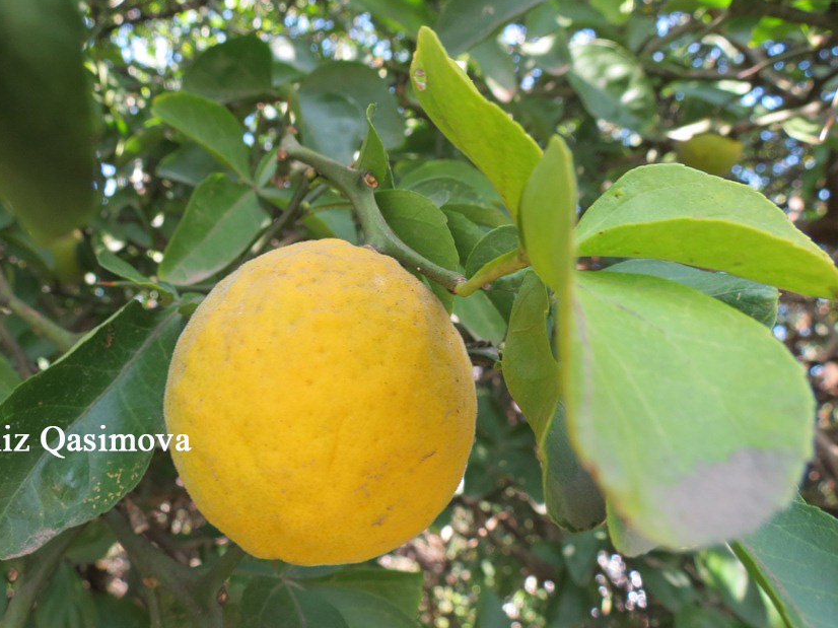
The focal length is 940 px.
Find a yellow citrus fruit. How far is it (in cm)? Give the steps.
Position in the image: (320, 404)
Opposite edges: (317, 241), (326, 563)
Size in the image = √((326 - 317)² + (563 - 241)²) = 322 px
Real size ≈ 5.1 cm
Depth = focal length × real size / size in the image = 940 × 5.1 / 322 = 14.9 cm
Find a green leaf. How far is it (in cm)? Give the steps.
Position in the image: (683, 409)
Opposite edges: (581, 272), (764, 518)
Size in the image = √((764 - 581)² + (518 - 272)²) = 307 px
Real size ≈ 3.5 cm
Depth = focal length × real size / size in the image = 940 × 3.5 / 307 = 10.7 cm
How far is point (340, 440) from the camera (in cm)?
14.4
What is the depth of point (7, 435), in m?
0.167
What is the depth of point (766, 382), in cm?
11.0
